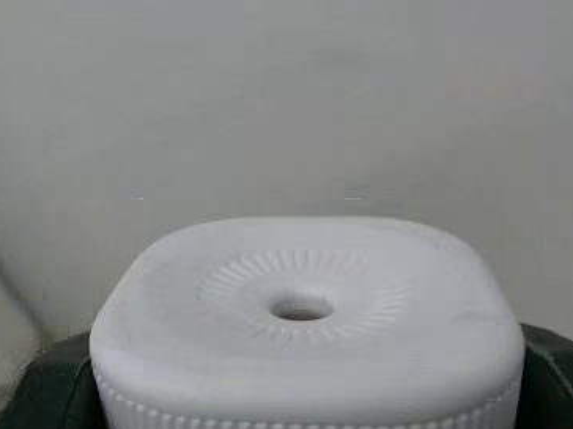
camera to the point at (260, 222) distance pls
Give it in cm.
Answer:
About 11.1 cm.
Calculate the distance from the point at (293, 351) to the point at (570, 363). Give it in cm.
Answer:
Best guess: 3.4 cm.
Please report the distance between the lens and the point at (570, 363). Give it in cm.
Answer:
About 7.5 cm from the camera.
